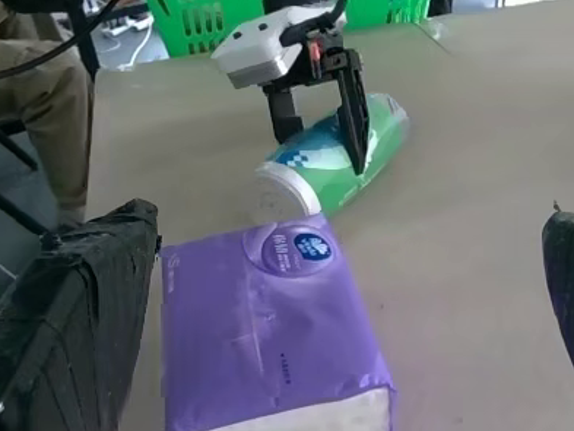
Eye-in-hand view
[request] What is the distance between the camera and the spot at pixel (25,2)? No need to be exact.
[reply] 38 centimetres
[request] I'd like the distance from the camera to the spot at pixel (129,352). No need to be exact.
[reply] 9 centimetres
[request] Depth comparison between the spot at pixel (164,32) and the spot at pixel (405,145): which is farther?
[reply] the spot at pixel (164,32)
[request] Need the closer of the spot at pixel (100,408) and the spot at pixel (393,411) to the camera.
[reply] the spot at pixel (100,408)
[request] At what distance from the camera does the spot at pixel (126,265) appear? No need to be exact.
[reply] 9 centimetres
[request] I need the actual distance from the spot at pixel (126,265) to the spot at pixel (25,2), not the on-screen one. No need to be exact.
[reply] 37 centimetres
